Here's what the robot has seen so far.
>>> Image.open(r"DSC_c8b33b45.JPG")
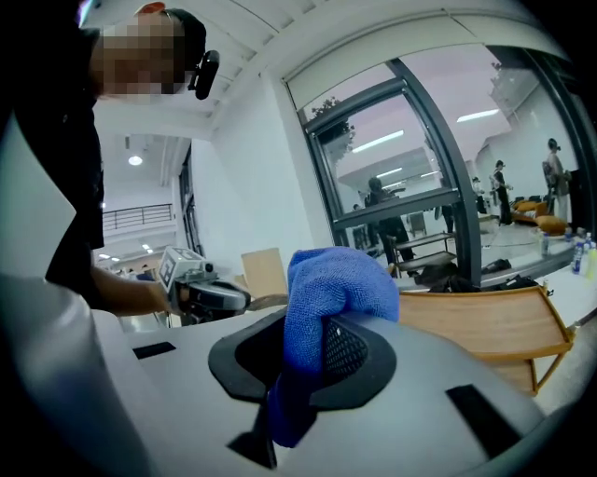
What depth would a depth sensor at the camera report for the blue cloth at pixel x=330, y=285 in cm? 8.0 centimeters
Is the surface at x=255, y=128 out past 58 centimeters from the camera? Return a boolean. True
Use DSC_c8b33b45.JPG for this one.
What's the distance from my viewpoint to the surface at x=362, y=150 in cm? 87.7 centimeters
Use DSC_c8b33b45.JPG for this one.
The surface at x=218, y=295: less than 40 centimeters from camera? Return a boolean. True
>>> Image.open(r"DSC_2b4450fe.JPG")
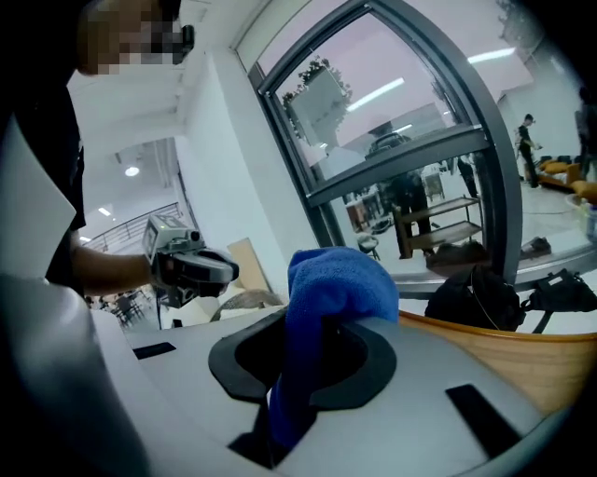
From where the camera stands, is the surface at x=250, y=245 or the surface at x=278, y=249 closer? The surface at x=278, y=249
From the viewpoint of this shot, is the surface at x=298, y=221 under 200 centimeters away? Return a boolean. True
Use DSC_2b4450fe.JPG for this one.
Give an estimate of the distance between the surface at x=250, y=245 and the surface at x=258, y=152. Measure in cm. 59.0 centimeters
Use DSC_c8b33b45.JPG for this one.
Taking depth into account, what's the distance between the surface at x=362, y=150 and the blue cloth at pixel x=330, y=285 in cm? 110.8 centimeters
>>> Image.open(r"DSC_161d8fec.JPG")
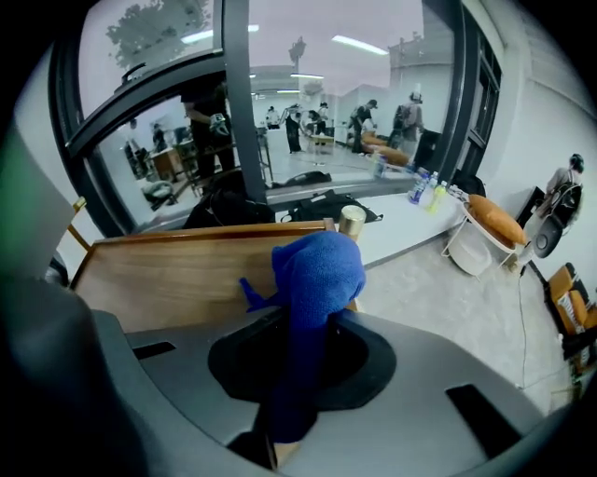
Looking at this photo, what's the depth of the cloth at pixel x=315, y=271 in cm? 8.9 centimeters
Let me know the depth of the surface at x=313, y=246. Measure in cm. 10.2 centimeters
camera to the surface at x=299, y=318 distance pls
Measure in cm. 7.8 centimeters
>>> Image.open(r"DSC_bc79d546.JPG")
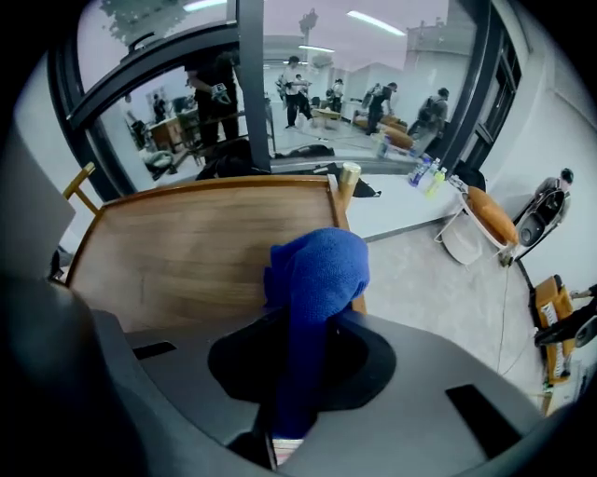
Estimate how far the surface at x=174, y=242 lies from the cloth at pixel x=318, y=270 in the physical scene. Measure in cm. 19.3 centimeters
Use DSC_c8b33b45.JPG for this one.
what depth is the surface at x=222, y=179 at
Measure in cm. 143.8 centimeters
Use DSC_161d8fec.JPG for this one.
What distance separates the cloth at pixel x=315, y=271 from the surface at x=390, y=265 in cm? 103.8 centimeters
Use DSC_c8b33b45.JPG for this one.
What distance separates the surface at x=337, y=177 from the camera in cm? 102.9 centimeters
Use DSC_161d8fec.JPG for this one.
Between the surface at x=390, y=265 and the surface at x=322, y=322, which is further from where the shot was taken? The surface at x=390, y=265
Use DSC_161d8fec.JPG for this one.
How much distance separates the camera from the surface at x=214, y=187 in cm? 66.2 centimeters
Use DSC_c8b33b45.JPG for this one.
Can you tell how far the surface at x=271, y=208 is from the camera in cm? 102.9 centimeters
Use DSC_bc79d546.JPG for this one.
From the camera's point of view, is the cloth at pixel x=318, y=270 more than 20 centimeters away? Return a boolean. False
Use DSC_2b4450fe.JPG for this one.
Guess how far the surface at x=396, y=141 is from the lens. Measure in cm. 45.3 centimeters
